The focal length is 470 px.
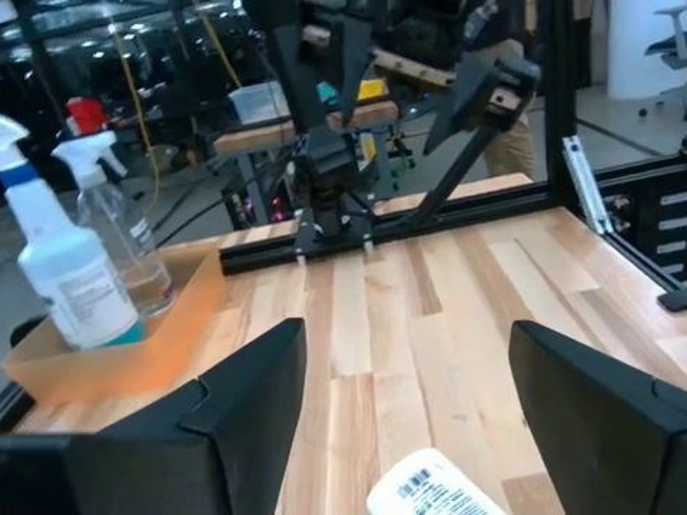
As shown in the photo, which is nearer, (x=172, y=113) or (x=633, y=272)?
(x=633, y=272)

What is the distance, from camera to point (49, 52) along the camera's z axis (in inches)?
178.75

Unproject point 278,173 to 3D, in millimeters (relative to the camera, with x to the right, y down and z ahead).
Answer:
(-300, -390, 2194)

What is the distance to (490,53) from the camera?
0.329 metres

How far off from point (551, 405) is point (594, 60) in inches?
211.32

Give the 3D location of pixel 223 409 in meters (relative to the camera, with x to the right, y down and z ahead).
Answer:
(-0.016, 0.021, 0.064)

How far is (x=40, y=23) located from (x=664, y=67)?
18.134ft

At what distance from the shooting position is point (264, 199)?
2.194 metres

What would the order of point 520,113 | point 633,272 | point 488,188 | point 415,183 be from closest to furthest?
1. point 520,113
2. point 633,272
3. point 488,188
4. point 415,183

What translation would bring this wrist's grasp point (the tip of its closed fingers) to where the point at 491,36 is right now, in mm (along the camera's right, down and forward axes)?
(90, -180, 220)

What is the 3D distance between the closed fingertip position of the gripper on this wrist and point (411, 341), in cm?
40.1

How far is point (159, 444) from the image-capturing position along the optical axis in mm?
47

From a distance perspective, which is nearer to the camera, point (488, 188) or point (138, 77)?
point (488, 188)

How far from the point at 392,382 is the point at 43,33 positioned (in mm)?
5387

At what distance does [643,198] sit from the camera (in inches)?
27.15

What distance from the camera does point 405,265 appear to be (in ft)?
2.161

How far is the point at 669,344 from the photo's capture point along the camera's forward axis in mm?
402

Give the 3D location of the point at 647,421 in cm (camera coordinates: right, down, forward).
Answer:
(4.1, 2.2, 5.9)

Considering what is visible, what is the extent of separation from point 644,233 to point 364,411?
0.573 meters

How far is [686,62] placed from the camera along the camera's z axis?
353.1 cm

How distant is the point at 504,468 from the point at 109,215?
0.563 metres

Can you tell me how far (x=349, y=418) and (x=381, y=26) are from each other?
1.069 feet

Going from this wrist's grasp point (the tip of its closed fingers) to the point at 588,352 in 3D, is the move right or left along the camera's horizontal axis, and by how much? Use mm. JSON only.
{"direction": "right", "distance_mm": 28}

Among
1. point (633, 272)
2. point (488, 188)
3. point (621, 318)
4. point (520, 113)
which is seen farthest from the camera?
point (488, 188)

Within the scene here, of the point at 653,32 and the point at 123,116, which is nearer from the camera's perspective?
the point at 653,32

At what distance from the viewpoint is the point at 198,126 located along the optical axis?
14.993 ft

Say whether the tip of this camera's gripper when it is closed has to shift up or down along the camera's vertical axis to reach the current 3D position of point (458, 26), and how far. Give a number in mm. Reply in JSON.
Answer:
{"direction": "up", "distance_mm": 188}
